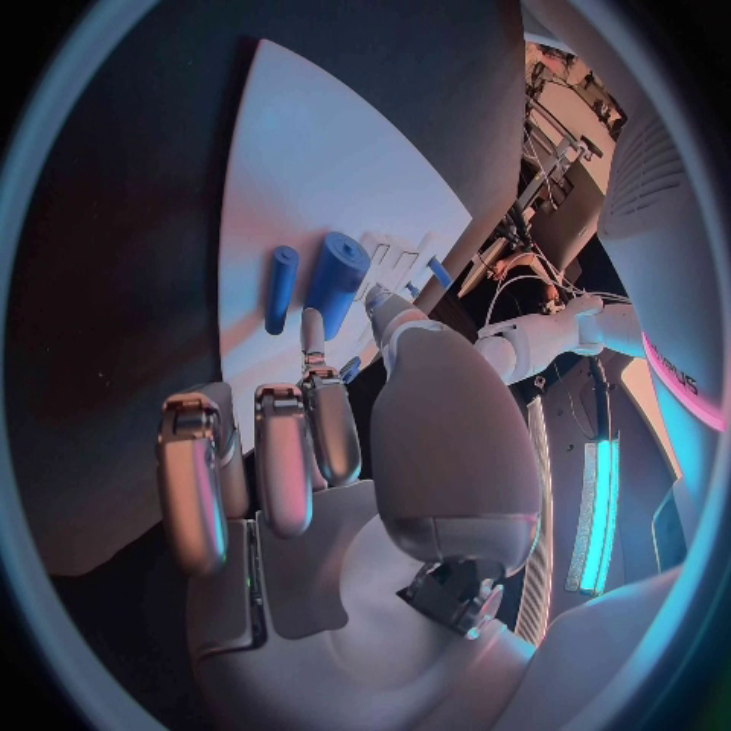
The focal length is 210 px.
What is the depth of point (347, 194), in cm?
10.9
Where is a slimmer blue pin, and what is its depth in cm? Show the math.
Position in the image: (280, 288)
Opposite edges: (274, 334), (287, 247)
Span in pixels = √((287 - 274)² + (334 - 247)²) = 88 px
Physical span ≈ 4.9 cm
Distance from the camera = focal length × physical span / span in pixels = 210 × 4.9 / 88 = 11.7 cm
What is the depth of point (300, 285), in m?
0.140
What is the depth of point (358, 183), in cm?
10.8
